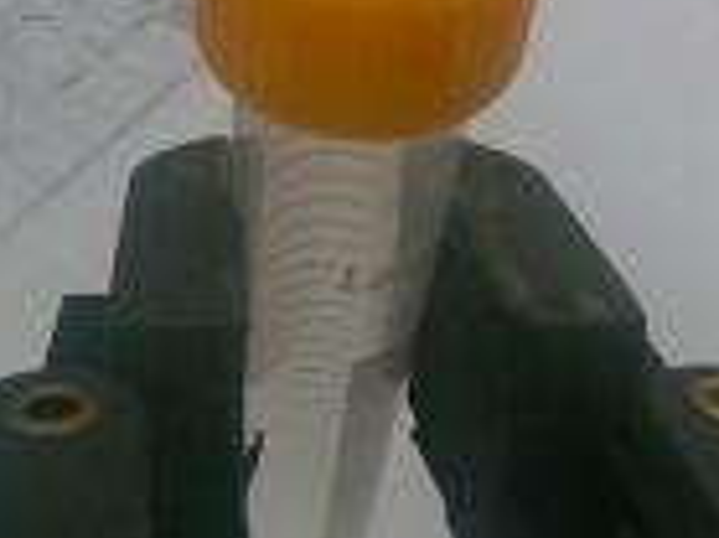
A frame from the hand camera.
Compute the norm of the vector from point (x=261, y=64) to the tube at (x=328, y=328). Roughly is fine. Reply in plain English. Not visible? Then just say "null".
Around 25 millimeters.

How far does point (x=307, y=509) sit from point (x=638, y=173)? Roughly is fine. Reply in plain English.
About 192 millimeters apart.

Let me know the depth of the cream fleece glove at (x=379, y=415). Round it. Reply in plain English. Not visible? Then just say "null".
null

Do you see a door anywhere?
No

